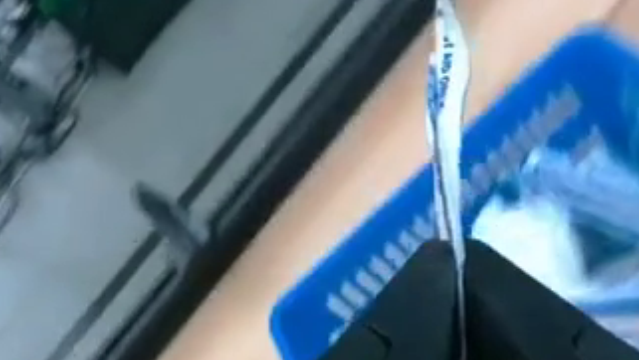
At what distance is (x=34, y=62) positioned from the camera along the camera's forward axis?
2.78 meters

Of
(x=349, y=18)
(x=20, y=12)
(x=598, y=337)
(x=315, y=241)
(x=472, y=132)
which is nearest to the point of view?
(x=598, y=337)

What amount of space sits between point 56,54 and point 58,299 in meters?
1.12

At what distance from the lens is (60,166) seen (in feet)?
8.91

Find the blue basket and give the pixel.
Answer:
[630, 195]

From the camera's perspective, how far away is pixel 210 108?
7.395ft

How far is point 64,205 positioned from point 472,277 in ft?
8.59

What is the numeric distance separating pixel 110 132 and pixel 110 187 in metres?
0.33

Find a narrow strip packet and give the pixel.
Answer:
(440, 96)

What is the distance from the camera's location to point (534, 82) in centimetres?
21.7

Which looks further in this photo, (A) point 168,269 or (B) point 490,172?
(A) point 168,269

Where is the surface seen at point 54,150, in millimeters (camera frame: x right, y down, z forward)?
(-1095, -128, 2833)

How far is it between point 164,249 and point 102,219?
6.722 feet

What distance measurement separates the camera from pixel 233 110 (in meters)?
2.15

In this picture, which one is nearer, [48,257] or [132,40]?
[48,257]

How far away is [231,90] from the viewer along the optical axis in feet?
7.33

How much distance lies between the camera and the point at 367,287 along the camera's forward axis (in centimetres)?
24.1

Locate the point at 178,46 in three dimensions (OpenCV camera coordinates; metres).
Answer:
(-0.560, -0.539, 2.663)

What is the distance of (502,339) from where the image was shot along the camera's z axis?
7.3 cm
